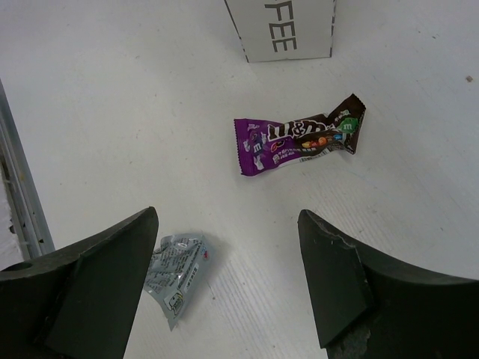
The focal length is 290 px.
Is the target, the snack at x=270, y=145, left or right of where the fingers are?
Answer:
Pretty sure it's right.
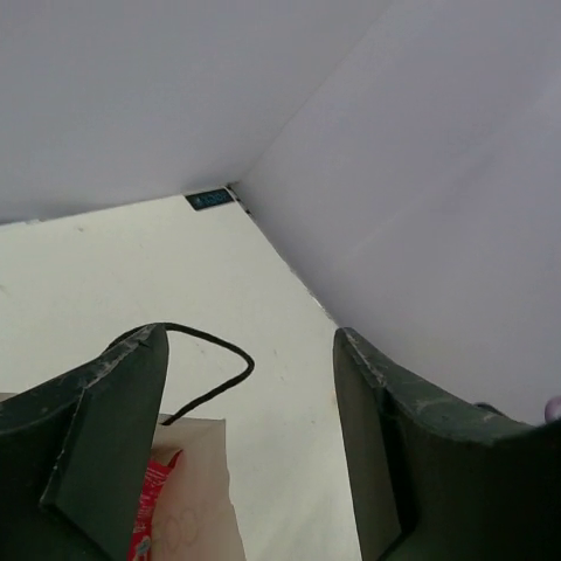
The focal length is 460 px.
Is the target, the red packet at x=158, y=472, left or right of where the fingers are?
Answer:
Pretty sure it's left.
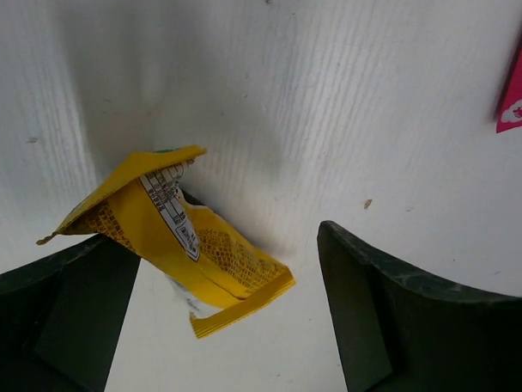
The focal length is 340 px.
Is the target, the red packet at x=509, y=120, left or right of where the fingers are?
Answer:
Pretty sure it's right.
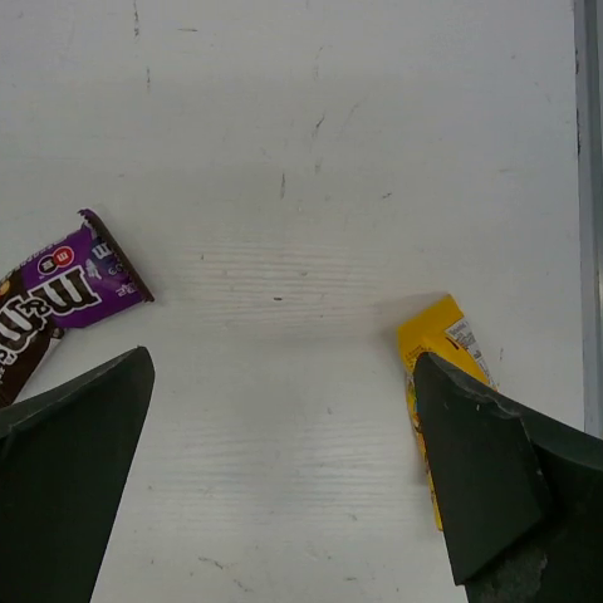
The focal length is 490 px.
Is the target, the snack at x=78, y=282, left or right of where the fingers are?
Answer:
Pretty sure it's left.
